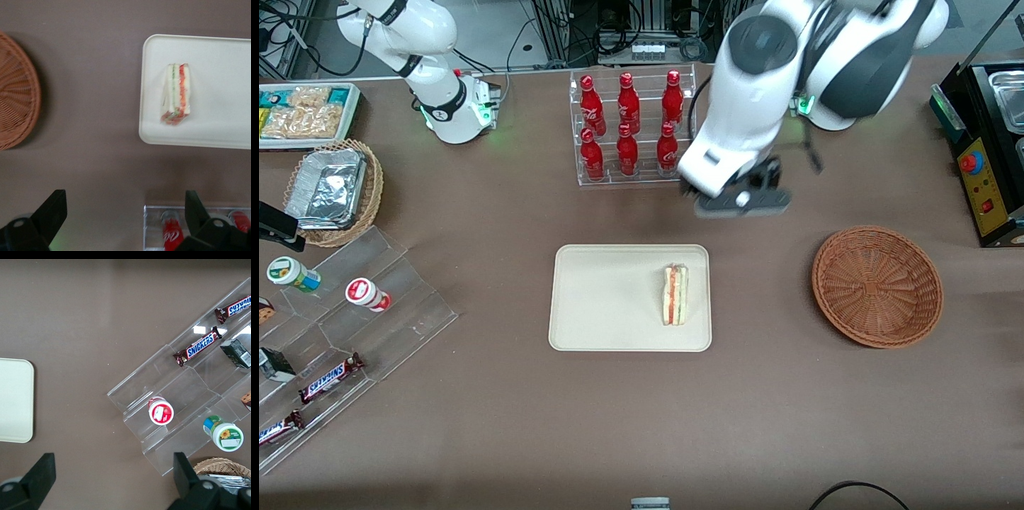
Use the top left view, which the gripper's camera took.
Comparing how far the point at 179,213 and the point at 189,20 are from the camera, the farther is the point at 179,213.
Comparing how far the point at 125,140 and the point at 51,206 are from the camera, the nearer is the point at 51,206.
The actual distance between the point at 125,140 and the tray at pixel 235,88 is close to 309 mm.
